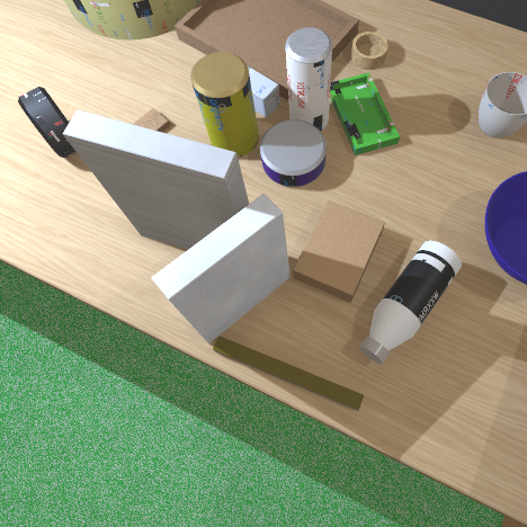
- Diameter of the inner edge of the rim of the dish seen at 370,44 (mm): 41
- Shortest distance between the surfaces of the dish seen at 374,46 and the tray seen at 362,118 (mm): 18
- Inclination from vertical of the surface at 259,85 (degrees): 90
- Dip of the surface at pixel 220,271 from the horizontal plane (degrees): 90
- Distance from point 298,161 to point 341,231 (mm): 107
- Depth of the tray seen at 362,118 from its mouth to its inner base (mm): 10
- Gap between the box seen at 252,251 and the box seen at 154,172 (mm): 12
